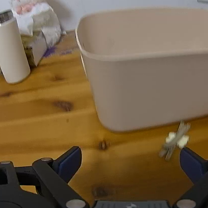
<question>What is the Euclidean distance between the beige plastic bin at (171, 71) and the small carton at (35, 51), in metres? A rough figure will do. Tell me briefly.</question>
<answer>The distance is about 0.36 meters.</answer>
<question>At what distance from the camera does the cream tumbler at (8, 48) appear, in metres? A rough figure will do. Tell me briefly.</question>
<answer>0.34 meters.</answer>
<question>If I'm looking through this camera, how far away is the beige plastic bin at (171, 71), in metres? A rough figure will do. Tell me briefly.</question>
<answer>Roughly 0.18 meters from the viewpoint.</answer>
